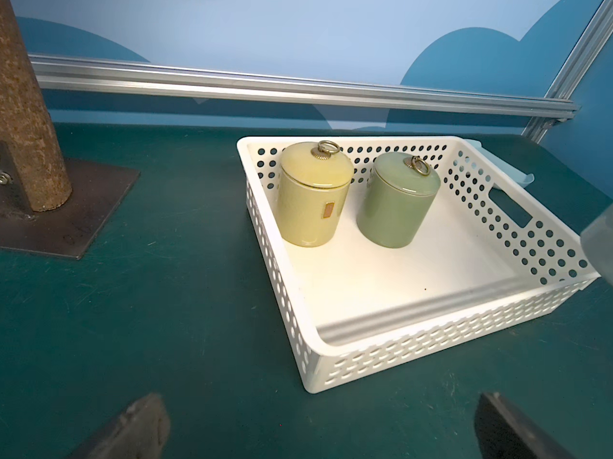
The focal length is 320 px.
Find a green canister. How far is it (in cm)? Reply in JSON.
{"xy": [403, 183], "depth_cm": 34.4}
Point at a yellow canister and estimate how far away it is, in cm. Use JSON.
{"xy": [316, 169], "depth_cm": 32.1}
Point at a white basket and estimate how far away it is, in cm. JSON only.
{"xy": [377, 307], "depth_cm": 32.6}
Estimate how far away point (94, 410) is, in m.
0.222
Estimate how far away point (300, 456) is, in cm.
22.7
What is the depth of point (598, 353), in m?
0.344
